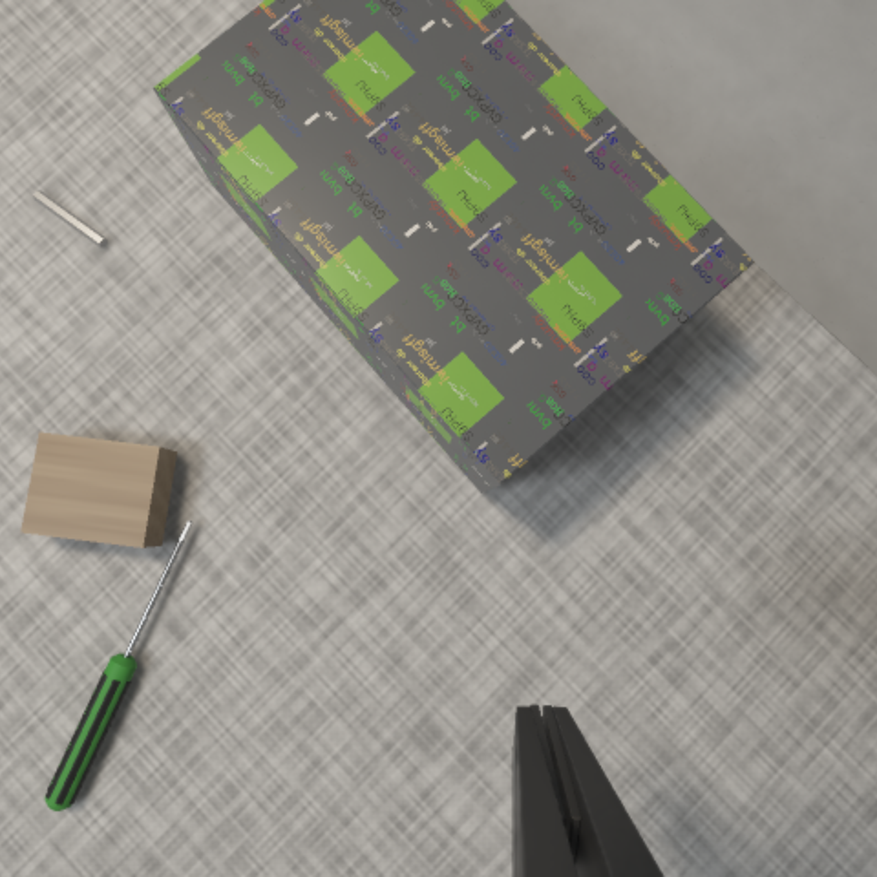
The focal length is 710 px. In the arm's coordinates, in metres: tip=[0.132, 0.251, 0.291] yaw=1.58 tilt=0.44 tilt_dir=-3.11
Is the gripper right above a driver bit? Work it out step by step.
Driver bit: at (70, 218)
Spot straight below the gripper: (472, 612)
Offset right in the picture ≈ -0.214 m
Offset up in the picture ≈ 0.199 m
Picture right, in the arm's axes = (cos(yaw), sin(yaw)) = (cos(1.58), sin(1.58)) = (-0.009, 1.000)
Picture up, in the arm's axes = (-sin(yaw), cos(yaw)) = (-1.000, -0.009)
Move = offset right · picture right + offset up · picture up = -0.214 · (-0.009, 1.000) + 0.199 · (-1.000, -0.009) = (-0.197, -0.216) m
Target = tip + move = (0.132, 0.251) + (-0.197, -0.216) = (-0.065, 0.035) m
Length of the move = √((-0.197)² + (-0.216)²) = 0.292 m
Lined up (within 0.02 m)? 0.292 ≥ 0.02, so no
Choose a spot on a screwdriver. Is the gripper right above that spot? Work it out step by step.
Screwdriver: at (101, 709)
Spot straight below the gripper: (472, 612)
Offset right in the picture ≈ -0.175 m
Offset up in the picture ≈ -0.046 m
Picture right, in the arm's axes = (cos(yaw), sin(yaw)) = (cos(1.58), sin(1.58)) = (-0.009, 1.000)
Picture up, in the arm's axes = (-sin(yaw), cos(yaw)) = (-1.000, -0.009)
Move = offset right · picture right + offset up · picture up = -0.175 · (-0.009, 1.000) + (-0.046) · (-1.000, -0.009) = (0.048, -0.175) m
Target = tip + move = (0.132, 0.251) + (0.048, -0.175) = (0.180, 0.076) m
Length of the move = √(0.048² + (-0.175)²) = 0.181 m
Lined up (within 0.02 m)? 0.181 ≥ 0.02, so no
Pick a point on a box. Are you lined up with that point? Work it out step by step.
Box: at (452, 209)
Spot straight below the gripper: (472, 612)
Offset right in the picture ≈ -0.017 m
Offset up in the picture ≈ 0.171 m
Picture right, in the arm's axes = (cos(yaw), sin(yaw)) = (cos(1.58), sin(1.58)) = (-0.009, 1.000)
Picture up, in the arm's axes = (-sin(yaw), cos(yaw)) = (-1.000, -0.009)
Move = offset right · picture right + offset up · picture up = -0.017 · (-0.009, 1.000) + 0.171 · (-1.000, -0.009) = (-0.171, -0.019) m
Target = tip + move = (0.132, 0.251) + (-0.171, -0.019) = (-0.039, 0.232) m
Length of the move = √((-0.171)² + (-0.019)²) = 0.172 m
Lined up (within 0.02 m)? 0.172 ≥ 0.02, so no
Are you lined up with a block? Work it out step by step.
Block: at (99, 490)
Spot straight below the gripper: (472, 612)
Offset right in the picture ≈ -0.179 m
Offset up in the picture ≈ 0.056 m
Picture right, in the arm's axes = (cos(yaw), sin(yaw)) = (cos(1.58), sin(1.58)) = (-0.009, 1.000)
Picture up, in the arm's axes = (-sin(yaw), cos(yaw)) = (-1.000, -0.009)
Move = offset right · picture right + offset up · picture up = -0.179 · (-0.009, 1.000) + 0.056 · (-1.000, -0.009) = (-0.054, -0.180) m
Target = tip + move = (0.132, 0.251) + (-0.054, -0.180) = (0.078, 0.071) m
Length of the move = √((-0.054)² + (-0.180)²) = 0.188 m
Lined up (within 0.02 m)? 0.188 ≥ 0.02, so no
